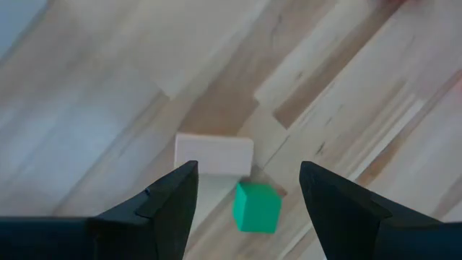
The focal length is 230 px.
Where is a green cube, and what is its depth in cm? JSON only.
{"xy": [258, 201], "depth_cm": 18.0}
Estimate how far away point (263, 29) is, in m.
0.189
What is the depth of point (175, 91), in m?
0.184
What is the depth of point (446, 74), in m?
0.227
